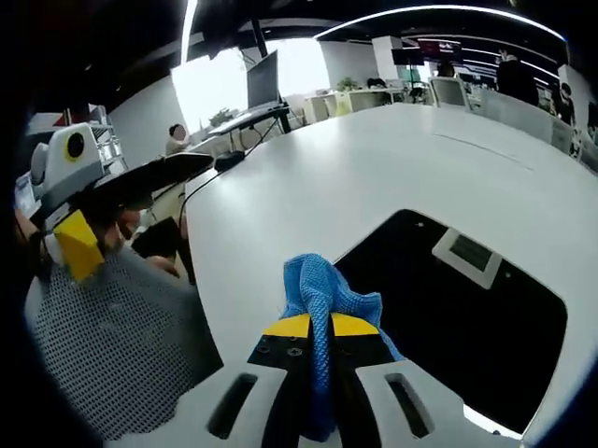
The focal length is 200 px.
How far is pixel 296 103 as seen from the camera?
409.6 centimetres

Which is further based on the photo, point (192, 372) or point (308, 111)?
point (308, 111)

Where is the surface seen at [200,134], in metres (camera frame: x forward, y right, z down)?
(2.129, -1.493, -1.240)

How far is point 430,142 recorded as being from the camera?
34.9 cm

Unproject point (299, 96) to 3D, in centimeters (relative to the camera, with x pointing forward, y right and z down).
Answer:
(403.9, -30.3, -318.1)

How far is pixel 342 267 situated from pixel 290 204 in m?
0.132

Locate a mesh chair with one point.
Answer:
[112,345]

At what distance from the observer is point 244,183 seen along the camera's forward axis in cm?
37.3

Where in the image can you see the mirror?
(448,308)

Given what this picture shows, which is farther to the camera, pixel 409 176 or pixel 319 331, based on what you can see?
pixel 409 176

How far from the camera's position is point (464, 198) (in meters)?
0.190

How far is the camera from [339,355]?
65 millimetres

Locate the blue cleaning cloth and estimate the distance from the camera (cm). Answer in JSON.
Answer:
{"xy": [320, 291], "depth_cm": 11.9}

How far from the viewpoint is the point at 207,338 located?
15.1 cm

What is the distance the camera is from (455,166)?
0.828 feet

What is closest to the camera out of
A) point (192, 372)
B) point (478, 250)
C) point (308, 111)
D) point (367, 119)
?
point (192, 372)

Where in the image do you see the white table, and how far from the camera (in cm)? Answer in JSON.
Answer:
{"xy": [308, 201], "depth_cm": 26.0}

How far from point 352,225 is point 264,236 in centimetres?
10.0

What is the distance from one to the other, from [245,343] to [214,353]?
0.050 meters

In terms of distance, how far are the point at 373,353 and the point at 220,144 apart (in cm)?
244.9

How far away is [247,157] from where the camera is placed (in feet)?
1.757
